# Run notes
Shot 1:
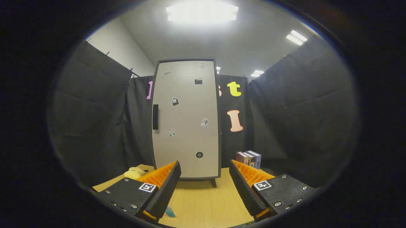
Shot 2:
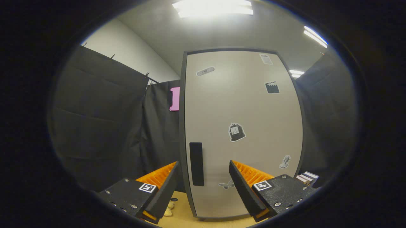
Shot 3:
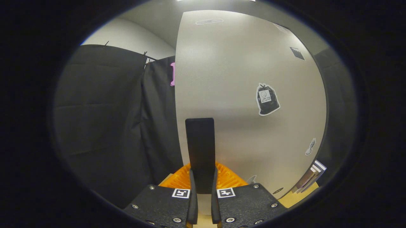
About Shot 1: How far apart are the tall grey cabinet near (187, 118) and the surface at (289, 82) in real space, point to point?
Just about 0.992m.
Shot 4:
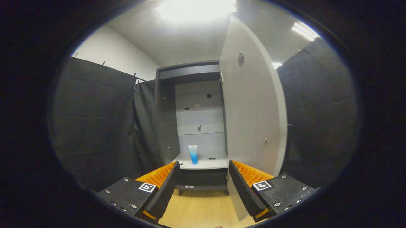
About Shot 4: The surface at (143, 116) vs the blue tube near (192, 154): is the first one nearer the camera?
No
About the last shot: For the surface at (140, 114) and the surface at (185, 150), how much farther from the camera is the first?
The surface at (140, 114) is farther by 0.256m.
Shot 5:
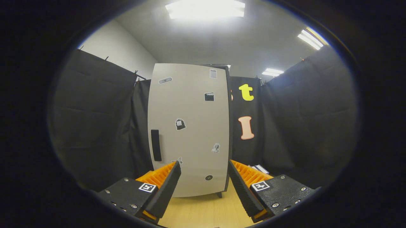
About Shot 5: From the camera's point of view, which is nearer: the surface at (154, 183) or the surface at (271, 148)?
Looks like the surface at (154, 183).
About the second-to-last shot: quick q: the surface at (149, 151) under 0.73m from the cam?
No
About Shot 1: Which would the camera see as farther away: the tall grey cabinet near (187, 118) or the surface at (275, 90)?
The surface at (275, 90), I'd say.
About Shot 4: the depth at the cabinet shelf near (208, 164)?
Around 0.521m.
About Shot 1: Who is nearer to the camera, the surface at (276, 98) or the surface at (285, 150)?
The surface at (285, 150) is the nearer one.
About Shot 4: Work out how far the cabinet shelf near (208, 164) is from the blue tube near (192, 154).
Best guess: 0.103m.
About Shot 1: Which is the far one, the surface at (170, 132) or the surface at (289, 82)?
The surface at (289, 82), I'd say.
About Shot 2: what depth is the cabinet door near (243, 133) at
0.249m from the camera.
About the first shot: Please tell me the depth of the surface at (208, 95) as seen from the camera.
The surface at (208, 95) sits about 0.536m away.
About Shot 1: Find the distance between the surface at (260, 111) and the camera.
Somewhere near 1.122m.
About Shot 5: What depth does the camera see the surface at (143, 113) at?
It's 0.997m away.
